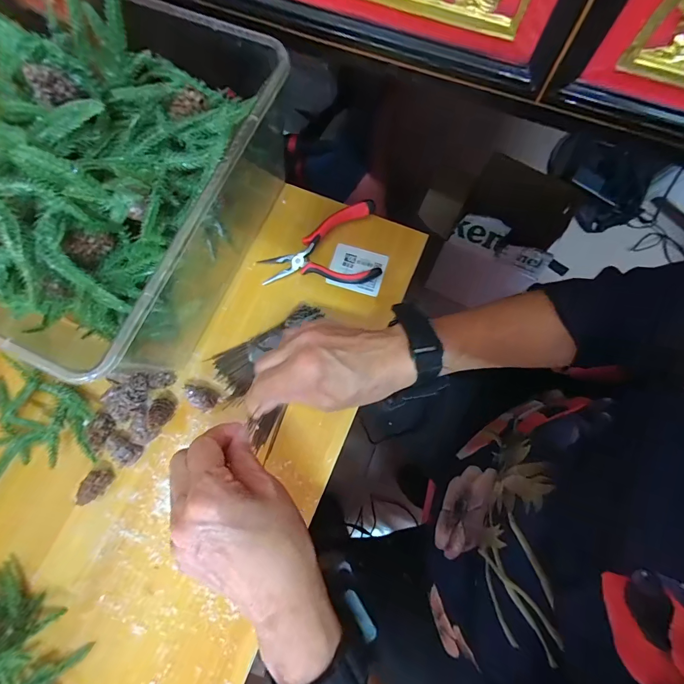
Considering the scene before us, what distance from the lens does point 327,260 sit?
407 mm

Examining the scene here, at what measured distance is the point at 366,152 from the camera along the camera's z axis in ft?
2.432

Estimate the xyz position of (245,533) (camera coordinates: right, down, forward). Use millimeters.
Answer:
(-55, 110, 207)

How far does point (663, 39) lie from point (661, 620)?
0.318 meters

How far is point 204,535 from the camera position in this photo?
8.14 inches

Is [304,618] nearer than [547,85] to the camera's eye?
Yes

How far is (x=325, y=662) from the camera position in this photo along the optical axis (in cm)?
19.2

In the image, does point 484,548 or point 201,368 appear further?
point 201,368

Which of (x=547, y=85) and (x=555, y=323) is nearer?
(x=547, y=85)

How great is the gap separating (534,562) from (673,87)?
327mm

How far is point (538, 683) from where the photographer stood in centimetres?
24.6

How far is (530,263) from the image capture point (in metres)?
0.632

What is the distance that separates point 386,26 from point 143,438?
0.399 metres

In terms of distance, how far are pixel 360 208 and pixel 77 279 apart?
270 millimetres

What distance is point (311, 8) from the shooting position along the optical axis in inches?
10.66

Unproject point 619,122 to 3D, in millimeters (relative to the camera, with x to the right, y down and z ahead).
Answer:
(197, -155, 256)

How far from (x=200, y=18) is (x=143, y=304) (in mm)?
246

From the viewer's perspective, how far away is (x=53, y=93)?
0.263 m

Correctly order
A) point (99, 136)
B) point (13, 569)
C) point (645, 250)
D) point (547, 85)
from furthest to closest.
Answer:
point (645, 250) → point (13, 569) → point (99, 136) → point (547, 85)

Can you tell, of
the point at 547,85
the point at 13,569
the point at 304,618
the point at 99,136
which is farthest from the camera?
the point at 13,569

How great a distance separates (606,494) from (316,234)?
33.5 centimetres

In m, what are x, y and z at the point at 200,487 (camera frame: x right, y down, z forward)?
(-0.084, 0.087, 0.214)

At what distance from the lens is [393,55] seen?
0.276 metres
